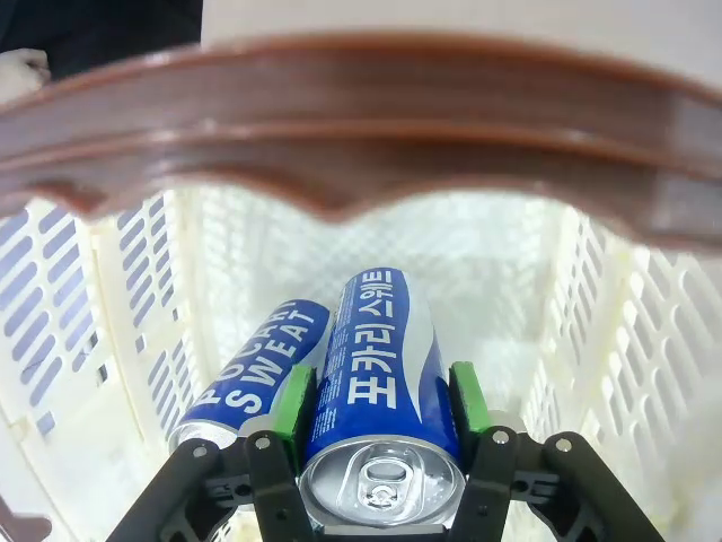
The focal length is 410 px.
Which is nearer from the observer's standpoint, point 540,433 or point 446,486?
point 446,486

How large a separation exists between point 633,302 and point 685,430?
0.060 metres

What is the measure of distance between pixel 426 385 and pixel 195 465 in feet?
0.240

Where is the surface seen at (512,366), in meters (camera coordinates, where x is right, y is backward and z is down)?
(0.101, -0.253, 0.058)

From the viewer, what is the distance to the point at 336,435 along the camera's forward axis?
10.6 centimetres

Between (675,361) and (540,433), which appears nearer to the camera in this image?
(675,361)

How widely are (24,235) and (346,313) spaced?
0.455ft

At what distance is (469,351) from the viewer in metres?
0.256

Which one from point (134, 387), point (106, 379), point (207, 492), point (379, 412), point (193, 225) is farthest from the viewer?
point (193, 225)

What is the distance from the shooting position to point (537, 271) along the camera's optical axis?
230 millimetres

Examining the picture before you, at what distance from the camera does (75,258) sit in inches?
6.04

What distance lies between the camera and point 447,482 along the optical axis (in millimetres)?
104

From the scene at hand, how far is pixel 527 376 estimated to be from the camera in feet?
0.831

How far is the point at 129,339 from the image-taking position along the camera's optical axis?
0.197 m

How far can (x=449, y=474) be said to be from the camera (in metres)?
0.103

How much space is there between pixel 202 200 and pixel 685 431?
271 mm

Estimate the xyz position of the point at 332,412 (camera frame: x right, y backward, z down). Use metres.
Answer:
(-0.008, -0.116, 0.039)

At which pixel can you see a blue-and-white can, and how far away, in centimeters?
[378,385], 12.1 centimeters
